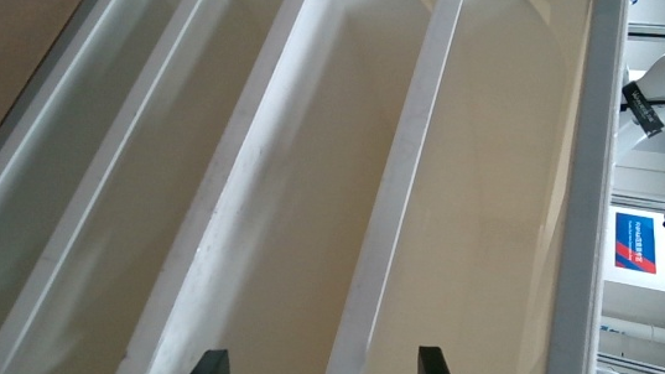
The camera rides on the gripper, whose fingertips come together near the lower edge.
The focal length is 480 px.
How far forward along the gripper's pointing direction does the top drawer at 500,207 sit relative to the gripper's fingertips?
about 4.5 cm

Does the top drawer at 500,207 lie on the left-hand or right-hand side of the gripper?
right

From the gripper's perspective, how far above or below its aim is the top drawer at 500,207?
up by 5.1 cm

